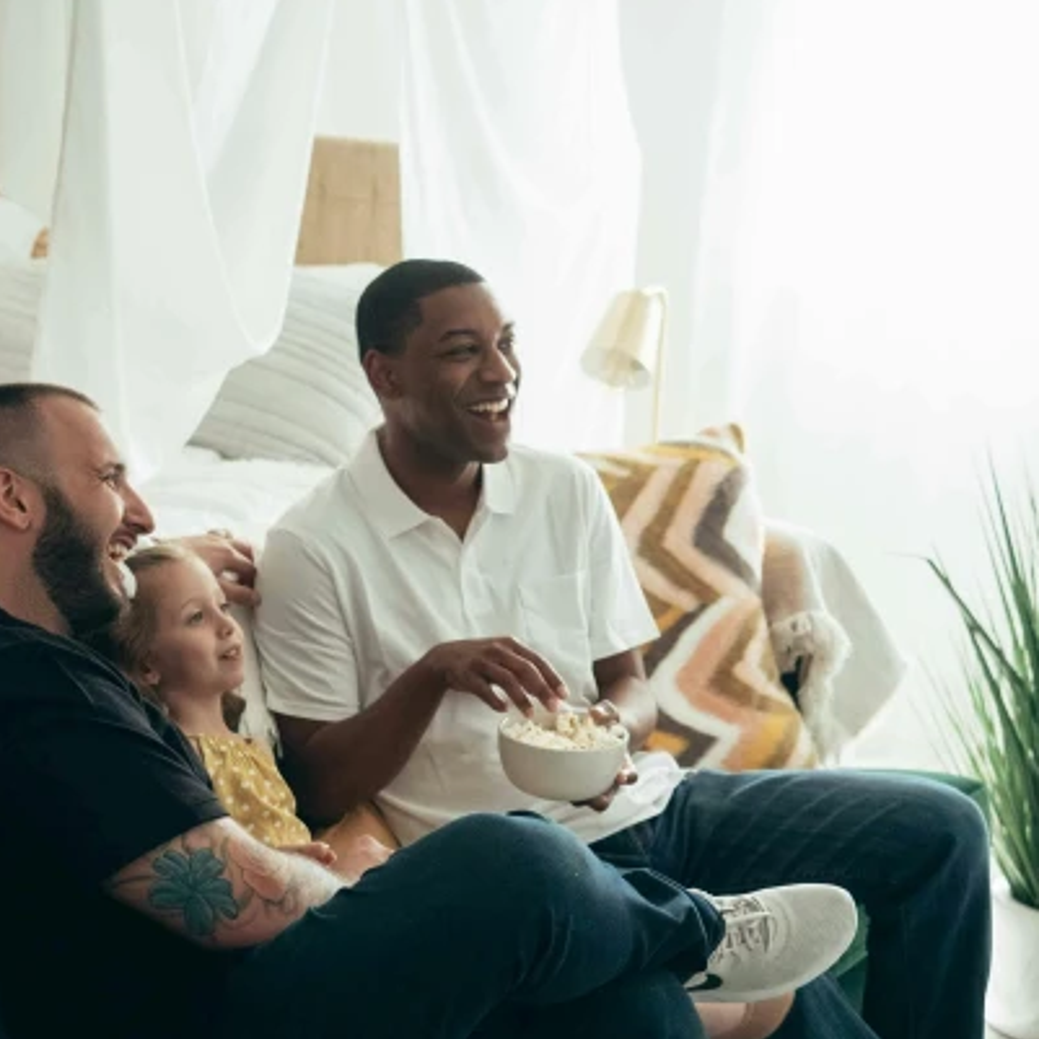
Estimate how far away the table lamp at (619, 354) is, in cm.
428.9
